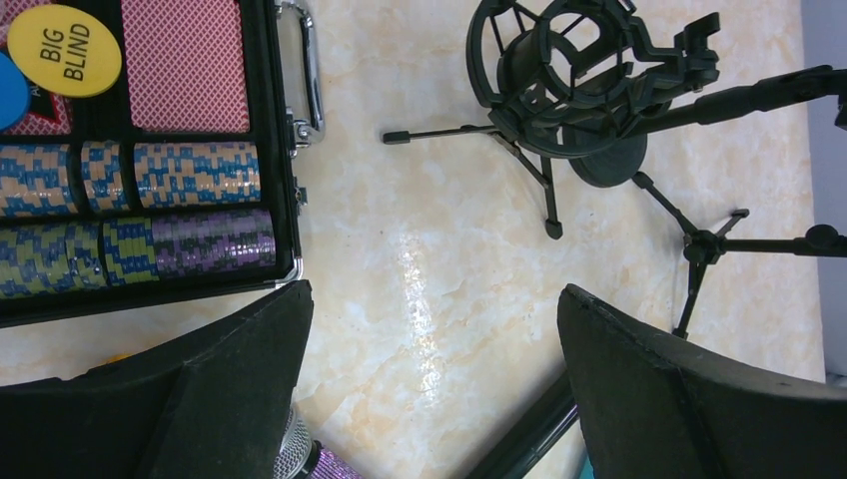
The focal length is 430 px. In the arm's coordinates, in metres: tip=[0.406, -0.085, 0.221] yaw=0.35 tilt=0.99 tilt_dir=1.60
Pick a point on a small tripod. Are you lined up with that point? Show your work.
Small tripod: at (821, 243)
Where the gripper would land if lowered vertically: (318, 276)
Error right in the picture ≈ 0.423 m
Error up in the picture ≈ 0.027 m
Picture right, in the arm's axes = (cos(yaw), sin(yaw)) = (cos(0.35), sin(0.35)) = (0.939, 0.343)
Picture up, in the arm's axes = (-sin(yaw), cos(yaw)) = (-0.343, 0.939)
Move = error right × picture right + error up × picture up = 0.423 × (0.939, 0.343) + 0.027 × (-0.343, 0.939) = (0.388, 0.170) m
Goal = tip + move = (0.406, -0.085) + (0.388, 0.170) = (0.794, 0.085) m
Length of the move = √(0.388² + 0.170²) = 0.424 m
Lined up (within 0.02 m)? 0.424 ≥ 0.02, so no
